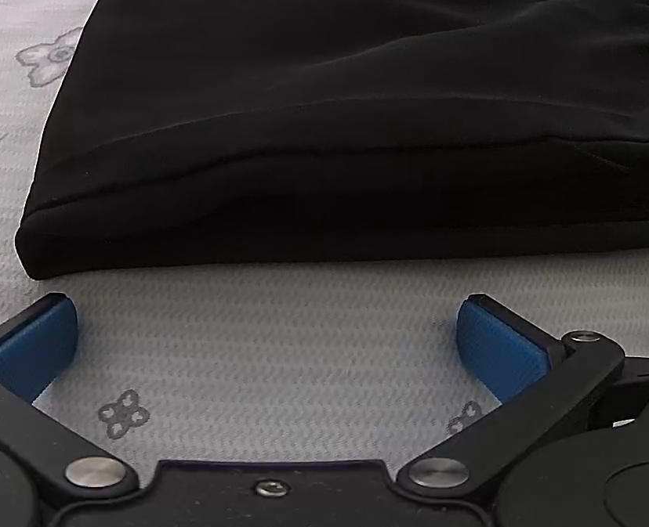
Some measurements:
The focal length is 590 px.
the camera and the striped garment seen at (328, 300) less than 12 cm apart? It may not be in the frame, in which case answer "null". null
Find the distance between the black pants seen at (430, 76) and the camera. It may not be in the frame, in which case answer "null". 18 cm
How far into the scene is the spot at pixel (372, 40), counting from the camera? 21 cm
